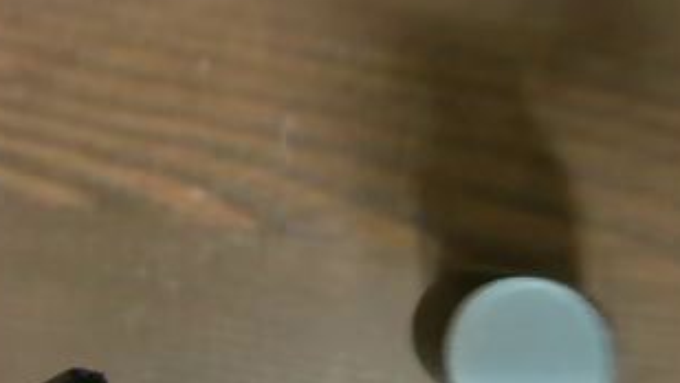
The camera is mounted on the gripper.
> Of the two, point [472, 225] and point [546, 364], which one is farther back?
Comparing how far point [472, 225] and point [546, 364] are from the camera, the farther is point [472, 225].
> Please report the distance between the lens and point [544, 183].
Point [544, 183] lies at roughly 24.3 cm from the camera.
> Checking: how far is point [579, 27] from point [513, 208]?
From point [579, 27] to point [513, 208] it is 7.1 cm.
